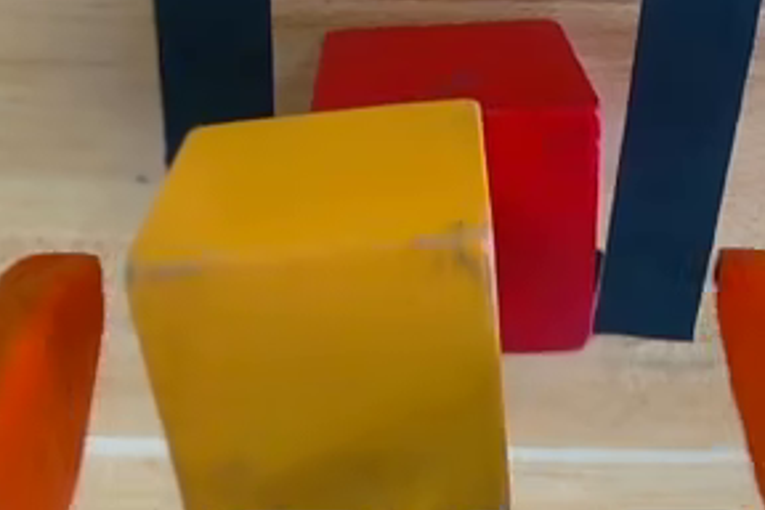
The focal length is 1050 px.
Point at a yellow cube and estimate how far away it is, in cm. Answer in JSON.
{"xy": [312, 317], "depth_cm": 10.9}
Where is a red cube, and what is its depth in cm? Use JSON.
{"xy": [548, 213], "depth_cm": 14.7}
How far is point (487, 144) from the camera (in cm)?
14.3
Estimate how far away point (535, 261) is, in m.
0.151
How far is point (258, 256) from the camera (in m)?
0.107
